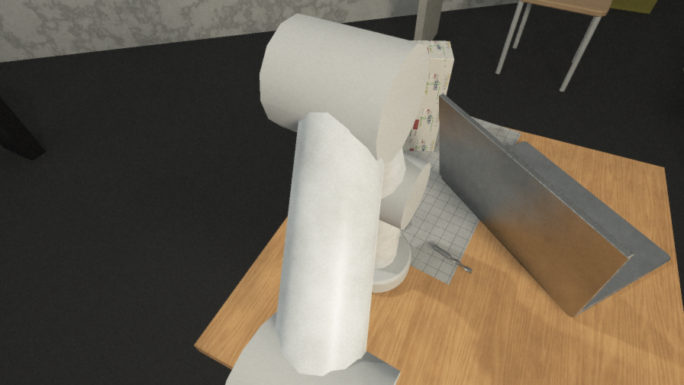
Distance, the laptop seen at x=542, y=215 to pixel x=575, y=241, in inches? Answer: Roughly 2.0in.
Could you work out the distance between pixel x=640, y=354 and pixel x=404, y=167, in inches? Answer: Roughly 17.5in.
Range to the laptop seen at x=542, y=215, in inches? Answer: Roughly 19.0in.
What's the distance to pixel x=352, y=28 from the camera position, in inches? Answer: Roughly 10.2in.
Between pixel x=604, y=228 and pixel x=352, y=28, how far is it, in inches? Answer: Roughly 24.4in.
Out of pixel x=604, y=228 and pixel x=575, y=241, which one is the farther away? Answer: Pixel x=604, y=228.
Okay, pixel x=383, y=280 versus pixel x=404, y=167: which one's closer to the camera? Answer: Pixel x=404, y=167.
